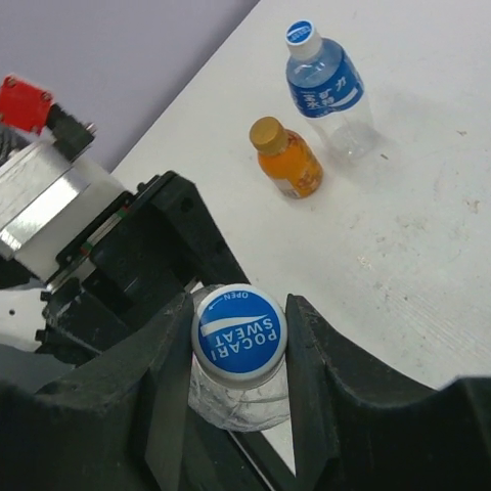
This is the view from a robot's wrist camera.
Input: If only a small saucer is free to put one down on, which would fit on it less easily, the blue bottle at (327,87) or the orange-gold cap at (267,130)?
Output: the blue bottle
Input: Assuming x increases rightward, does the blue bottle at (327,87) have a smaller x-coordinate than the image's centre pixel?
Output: no
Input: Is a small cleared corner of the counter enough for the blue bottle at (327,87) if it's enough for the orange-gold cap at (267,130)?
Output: no
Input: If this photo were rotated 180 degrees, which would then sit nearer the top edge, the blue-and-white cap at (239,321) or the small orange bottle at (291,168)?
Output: the blue-and-white cap
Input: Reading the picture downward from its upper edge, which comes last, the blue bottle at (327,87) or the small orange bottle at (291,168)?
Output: the small orange bottle
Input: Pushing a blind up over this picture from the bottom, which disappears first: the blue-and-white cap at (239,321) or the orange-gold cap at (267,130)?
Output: the blue-and-white cap
